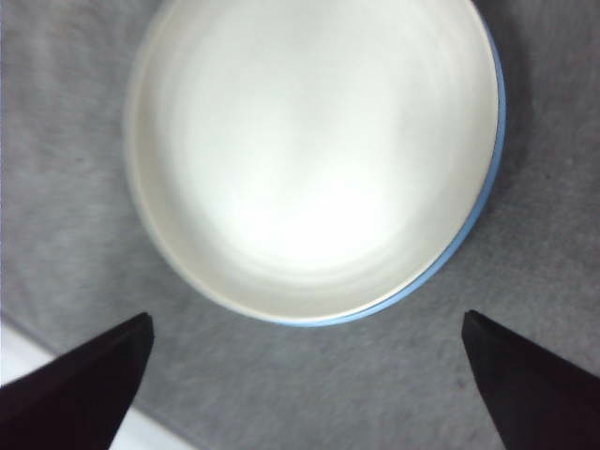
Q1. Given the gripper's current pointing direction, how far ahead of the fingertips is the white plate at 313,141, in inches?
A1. Still 5.7in.

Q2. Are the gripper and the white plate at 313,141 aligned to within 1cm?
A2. No

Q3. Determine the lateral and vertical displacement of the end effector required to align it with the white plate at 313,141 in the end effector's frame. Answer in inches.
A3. You'd move 0.1in right and 1.1in up.

